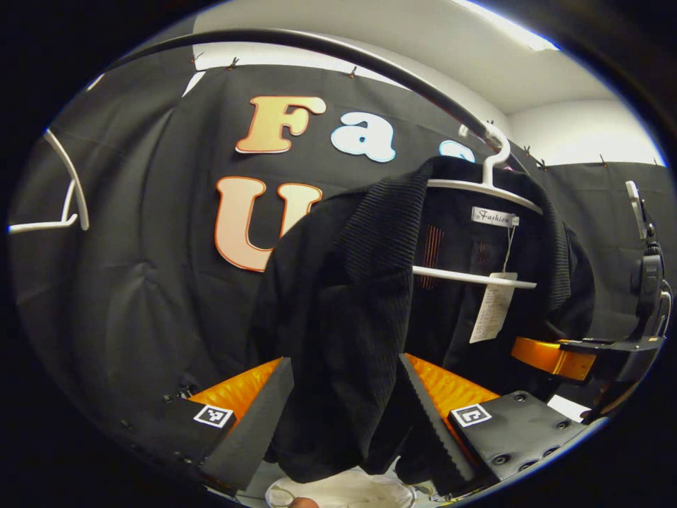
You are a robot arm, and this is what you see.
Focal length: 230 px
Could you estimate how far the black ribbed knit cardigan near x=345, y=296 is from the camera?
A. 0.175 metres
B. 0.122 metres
A

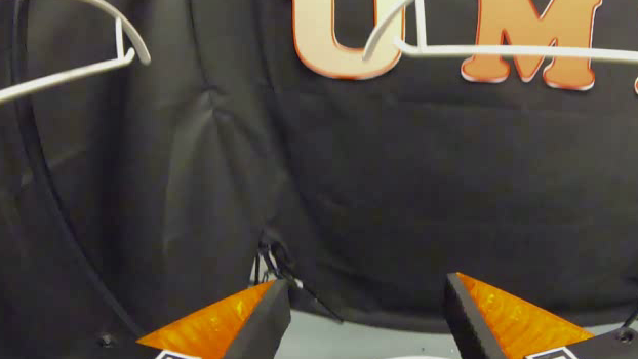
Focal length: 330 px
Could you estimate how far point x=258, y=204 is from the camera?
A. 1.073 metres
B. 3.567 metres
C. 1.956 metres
A

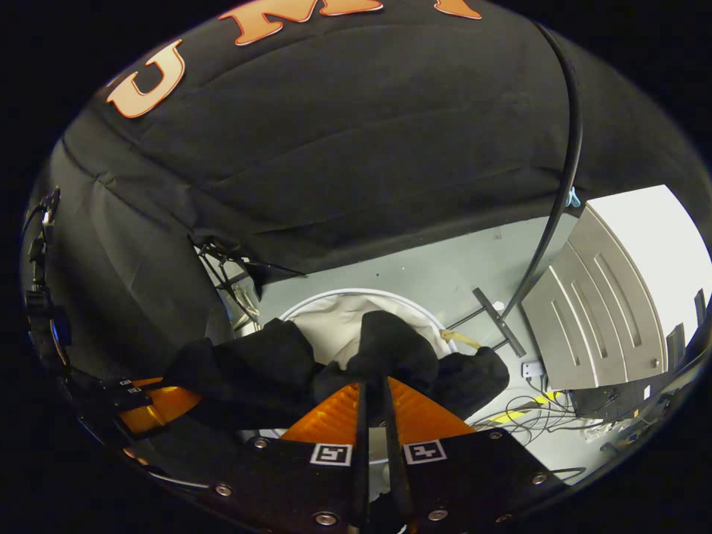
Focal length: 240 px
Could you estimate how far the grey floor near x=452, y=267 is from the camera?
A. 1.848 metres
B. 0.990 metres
B

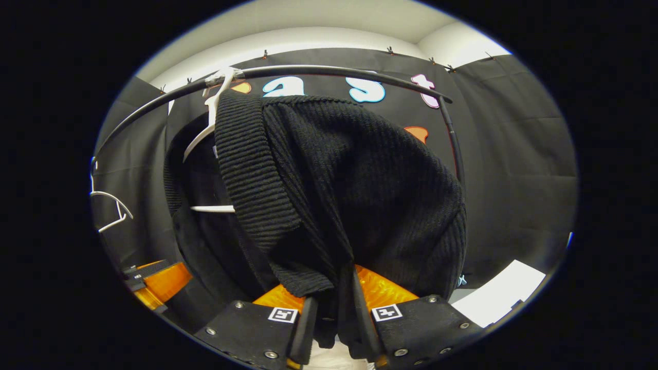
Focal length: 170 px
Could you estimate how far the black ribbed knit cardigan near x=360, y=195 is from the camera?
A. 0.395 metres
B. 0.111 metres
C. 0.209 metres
B

